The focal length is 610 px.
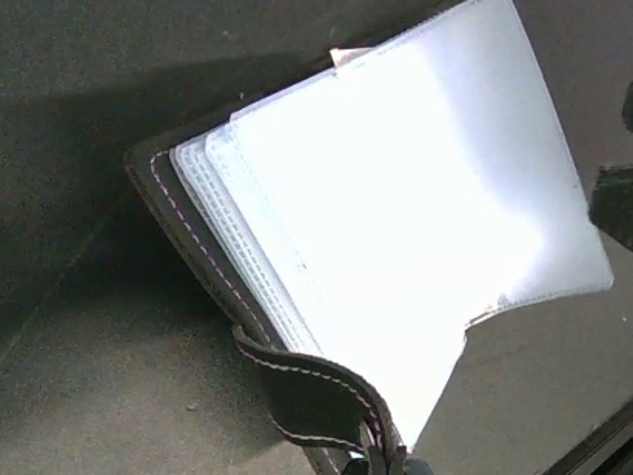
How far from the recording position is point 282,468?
17.6cm

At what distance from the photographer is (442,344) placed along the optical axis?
7.77 inches

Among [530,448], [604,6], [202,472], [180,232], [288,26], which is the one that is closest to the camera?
[180,232]

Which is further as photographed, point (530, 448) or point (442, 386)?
point (530, 448)

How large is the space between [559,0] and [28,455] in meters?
0.26

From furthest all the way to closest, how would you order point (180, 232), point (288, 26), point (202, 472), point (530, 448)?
1. point (530, 448)
2. point (288, 26)
3. point (202, 472)
4. point (180, 232)

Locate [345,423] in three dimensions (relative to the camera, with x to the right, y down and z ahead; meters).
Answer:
(0.006, 0.035, 0.113)

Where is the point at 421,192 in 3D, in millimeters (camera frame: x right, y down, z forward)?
(34, -14, 194)

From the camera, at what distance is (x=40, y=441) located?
146 millimetres

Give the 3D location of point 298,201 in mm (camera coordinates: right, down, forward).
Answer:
(-4, -9, 161)

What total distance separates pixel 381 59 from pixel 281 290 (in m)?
0.08

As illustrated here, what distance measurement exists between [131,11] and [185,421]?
10.8 centimetres

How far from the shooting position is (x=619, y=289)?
0.876 ft

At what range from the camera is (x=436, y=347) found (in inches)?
7.66

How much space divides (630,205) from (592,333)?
12.3 cm

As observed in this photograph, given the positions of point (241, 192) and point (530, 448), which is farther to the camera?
point (530, 448)

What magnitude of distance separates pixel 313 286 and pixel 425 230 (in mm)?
52

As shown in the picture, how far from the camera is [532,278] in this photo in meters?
0.22

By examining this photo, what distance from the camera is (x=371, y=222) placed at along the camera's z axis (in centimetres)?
18.0

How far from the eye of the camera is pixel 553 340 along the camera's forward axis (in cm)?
24.1

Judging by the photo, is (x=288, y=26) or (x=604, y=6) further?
(x=604, y=6)

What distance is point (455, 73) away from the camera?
20.4 centimetres

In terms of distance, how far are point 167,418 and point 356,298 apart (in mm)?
60
